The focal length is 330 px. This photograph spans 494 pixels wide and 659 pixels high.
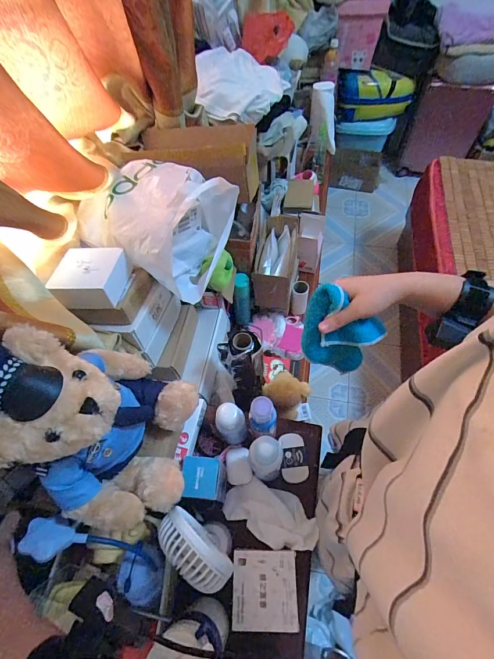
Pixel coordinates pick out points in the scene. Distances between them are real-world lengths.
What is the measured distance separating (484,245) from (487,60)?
1.095 m

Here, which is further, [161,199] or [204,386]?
[204,386]

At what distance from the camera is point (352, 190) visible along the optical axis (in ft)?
6.838

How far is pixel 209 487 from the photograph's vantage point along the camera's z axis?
482mm

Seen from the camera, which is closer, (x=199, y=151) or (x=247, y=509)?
(x=247, y=509)

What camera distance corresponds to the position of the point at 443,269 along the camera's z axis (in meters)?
1.122

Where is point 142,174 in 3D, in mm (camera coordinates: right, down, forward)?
(-198, -294, 622)

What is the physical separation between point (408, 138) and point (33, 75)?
79.76 inches

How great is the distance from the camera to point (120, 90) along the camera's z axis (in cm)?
76.4

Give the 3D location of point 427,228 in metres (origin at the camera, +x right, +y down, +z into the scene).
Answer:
(0.702, -0.392, 1.276)

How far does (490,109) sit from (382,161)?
546mm

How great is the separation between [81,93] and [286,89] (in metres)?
0.896

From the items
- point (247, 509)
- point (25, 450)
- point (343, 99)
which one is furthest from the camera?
point (343, 99)

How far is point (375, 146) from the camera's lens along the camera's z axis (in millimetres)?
1929

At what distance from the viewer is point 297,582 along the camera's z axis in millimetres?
471

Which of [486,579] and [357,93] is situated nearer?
[486,579]

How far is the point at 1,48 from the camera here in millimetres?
407

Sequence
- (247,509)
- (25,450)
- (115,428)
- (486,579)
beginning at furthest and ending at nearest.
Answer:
(247,509), (115,428), (25,450), (486,579)

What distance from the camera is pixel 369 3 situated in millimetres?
1401

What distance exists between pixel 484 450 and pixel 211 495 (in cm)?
38.7

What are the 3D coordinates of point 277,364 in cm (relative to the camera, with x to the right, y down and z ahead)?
(7.9, 9.1, 85.1)

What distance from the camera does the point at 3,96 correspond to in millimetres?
338

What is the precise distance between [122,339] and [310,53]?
1507 millimetres
